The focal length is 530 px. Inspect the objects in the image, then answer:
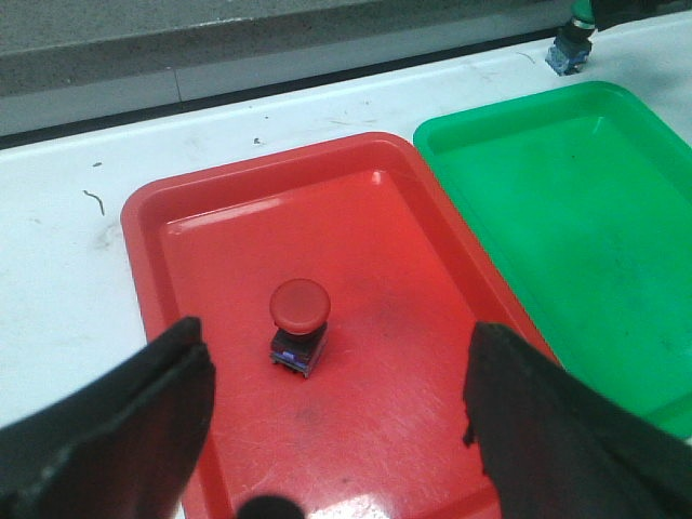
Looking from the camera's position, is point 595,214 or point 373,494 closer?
point 373,494

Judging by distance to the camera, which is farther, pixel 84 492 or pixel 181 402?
pixel 181 402

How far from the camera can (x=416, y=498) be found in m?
0.337

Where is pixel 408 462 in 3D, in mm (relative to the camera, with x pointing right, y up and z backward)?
(40, -149, -351)

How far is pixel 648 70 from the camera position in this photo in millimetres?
632

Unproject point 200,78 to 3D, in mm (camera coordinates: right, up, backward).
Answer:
(-144, 155, -524)

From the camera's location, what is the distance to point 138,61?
47.2cm

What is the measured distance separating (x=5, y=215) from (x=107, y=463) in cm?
45.7

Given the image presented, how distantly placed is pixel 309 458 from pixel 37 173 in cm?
34.9

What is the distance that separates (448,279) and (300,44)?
275mm

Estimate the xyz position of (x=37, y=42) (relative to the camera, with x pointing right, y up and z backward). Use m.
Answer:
(-0.253, 0.157, -0.436)

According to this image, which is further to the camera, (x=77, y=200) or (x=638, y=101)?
(x=638, y=101)

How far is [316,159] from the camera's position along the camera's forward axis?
1.566 feet

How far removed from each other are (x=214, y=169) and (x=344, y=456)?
0.254 meters

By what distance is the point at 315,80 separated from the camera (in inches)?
22.92

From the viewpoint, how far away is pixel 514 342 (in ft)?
0.322

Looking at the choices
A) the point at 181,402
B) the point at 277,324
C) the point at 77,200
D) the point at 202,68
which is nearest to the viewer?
the point at 181,402

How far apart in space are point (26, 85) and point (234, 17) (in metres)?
0.185

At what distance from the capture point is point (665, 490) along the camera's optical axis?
0.206ft

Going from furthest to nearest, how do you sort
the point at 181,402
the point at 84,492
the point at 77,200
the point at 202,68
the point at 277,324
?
the point at 202,68 > the point at 77,200 > the point at 277,324 > the point at 181,402 > the point at 84,492

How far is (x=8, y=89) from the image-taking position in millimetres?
446

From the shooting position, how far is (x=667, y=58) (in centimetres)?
64.9

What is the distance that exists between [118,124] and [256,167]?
17.0 cm
